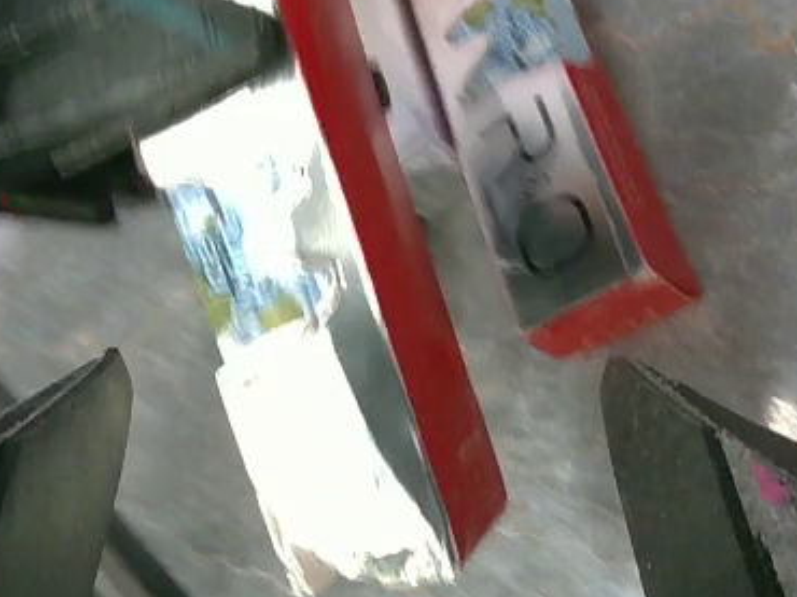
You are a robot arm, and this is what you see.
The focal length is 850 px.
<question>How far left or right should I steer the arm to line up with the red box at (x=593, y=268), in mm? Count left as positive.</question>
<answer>-67</answer>
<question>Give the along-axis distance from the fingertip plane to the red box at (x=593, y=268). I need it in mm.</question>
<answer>80</answer>
